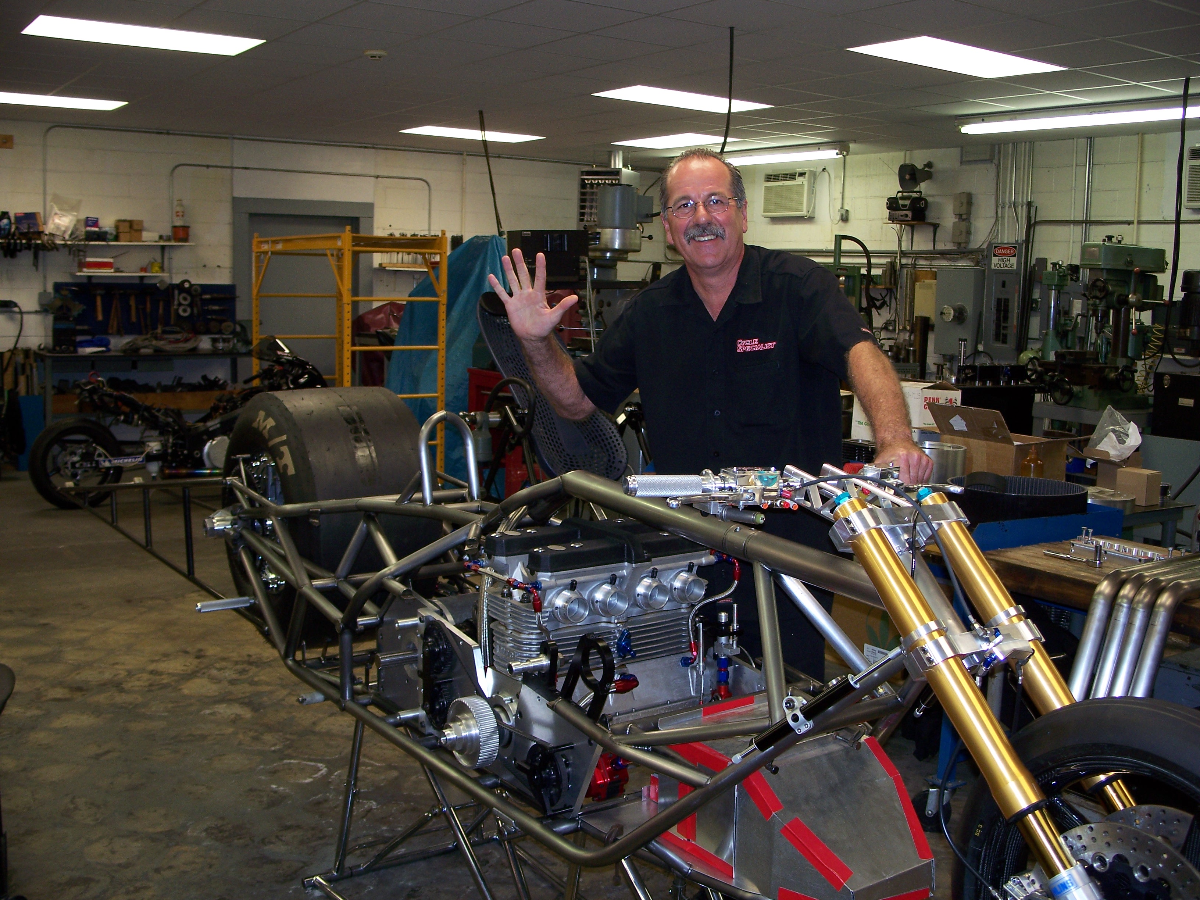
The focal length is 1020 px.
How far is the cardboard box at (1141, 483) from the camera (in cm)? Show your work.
Edge pixels: (1115, 486), (1160, 486)
Real size ≈ 17.8 cm
Size in pixels = 1160 - 1115 = 45 px
Depth = focal length * real size / size in pixels = 1020 * 17.8 / 45 = 403.5 cm
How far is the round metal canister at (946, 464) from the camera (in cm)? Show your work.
Edge pixels: (921, 447), (966, 448)
Real size ≈ 15.9 cm
Size in pixels = sqrt((966 - 921)^2 + (448 - 447)^2) = 45 px
Depth = focal length * real size / size in pixels = 1020 * 15.9 / 45 = 360.4 cm
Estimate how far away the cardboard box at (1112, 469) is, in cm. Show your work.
Edge pixels: (1084, 455), (1141, 455)
Real size ≈ 23.4 cm
Size in pixels = 1141 - 1084 = 57 px
Depth = focal length * real size / size in pixels = 1020 * 23.4 / 57 = 418.7 cm
